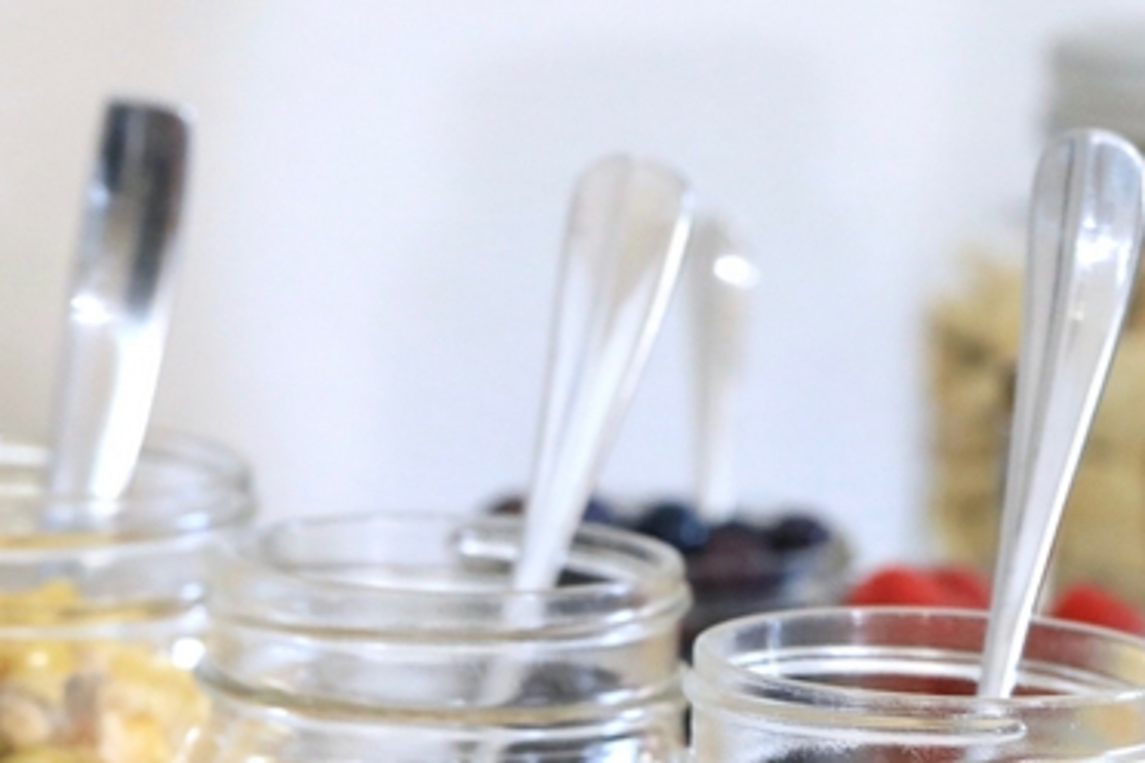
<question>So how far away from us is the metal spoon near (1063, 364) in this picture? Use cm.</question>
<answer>around 69.4 cm</answer>
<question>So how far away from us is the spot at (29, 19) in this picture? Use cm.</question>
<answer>around 87.2 cm</answer>
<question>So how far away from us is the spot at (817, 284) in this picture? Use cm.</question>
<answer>around 105.6 cm</answer>
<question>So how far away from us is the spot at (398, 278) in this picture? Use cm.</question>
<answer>around 95.3 cm</answer>
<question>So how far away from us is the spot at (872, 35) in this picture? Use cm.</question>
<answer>around 105.0 cm</answer>
